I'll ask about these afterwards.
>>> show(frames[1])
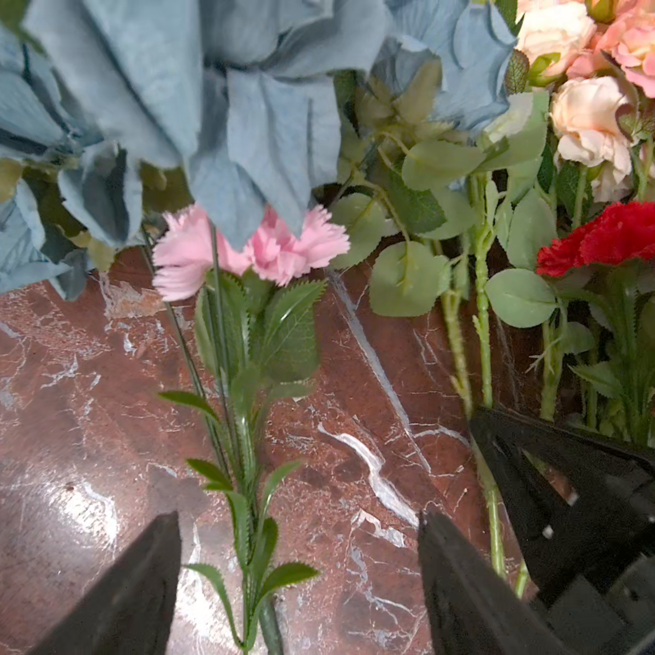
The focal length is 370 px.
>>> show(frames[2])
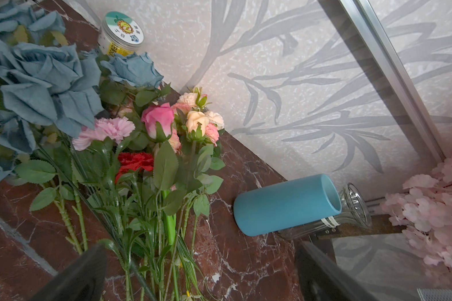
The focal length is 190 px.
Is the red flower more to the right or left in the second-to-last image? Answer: right
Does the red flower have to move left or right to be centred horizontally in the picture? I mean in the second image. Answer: right
